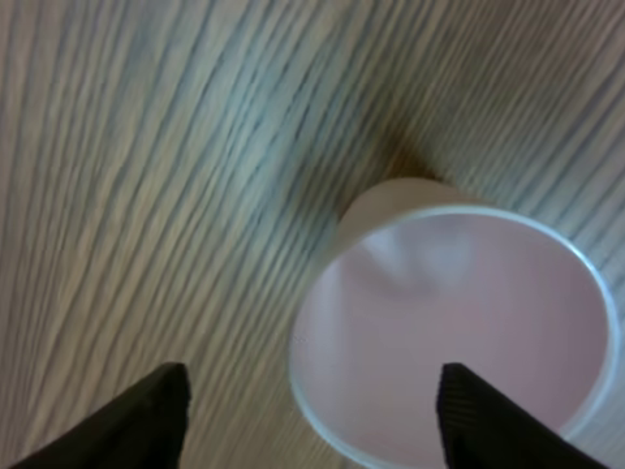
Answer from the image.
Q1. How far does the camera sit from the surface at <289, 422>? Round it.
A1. Its depth is about 21 cm.

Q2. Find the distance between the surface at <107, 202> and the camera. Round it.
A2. 19 cm, roughly.

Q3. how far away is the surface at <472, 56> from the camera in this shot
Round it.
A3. Around 15 cm.

